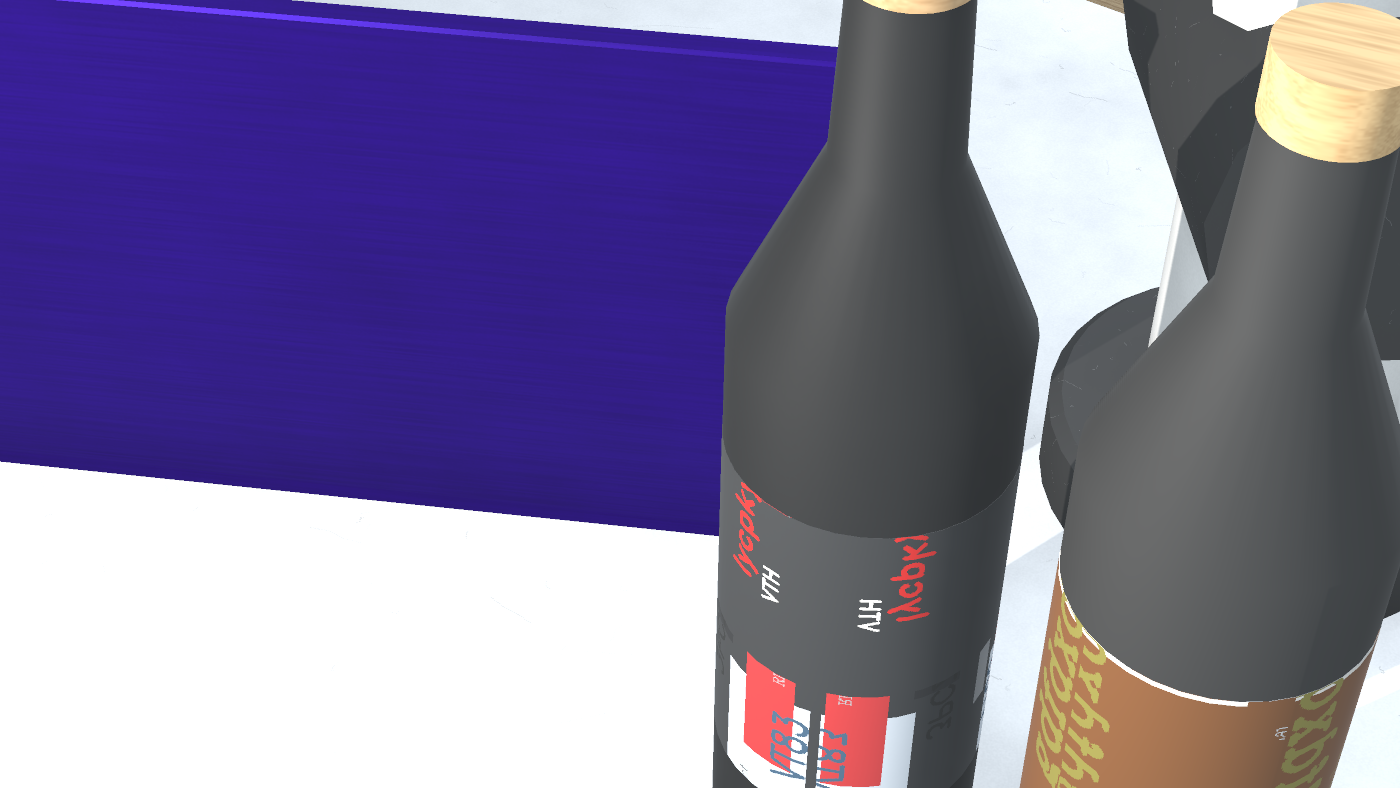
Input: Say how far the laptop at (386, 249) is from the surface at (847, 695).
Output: approx. 19.5 cm
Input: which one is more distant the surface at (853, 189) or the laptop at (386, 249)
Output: the laptop at (386, 249)
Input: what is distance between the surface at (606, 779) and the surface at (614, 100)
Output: approx. 20.5 cm
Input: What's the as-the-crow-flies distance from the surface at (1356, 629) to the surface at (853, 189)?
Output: approx. 14.9 cm
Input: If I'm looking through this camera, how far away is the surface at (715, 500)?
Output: approx. 75.6 cm
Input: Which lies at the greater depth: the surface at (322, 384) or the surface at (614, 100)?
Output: the surface at (322, 384)
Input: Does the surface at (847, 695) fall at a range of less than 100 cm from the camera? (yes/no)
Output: yes
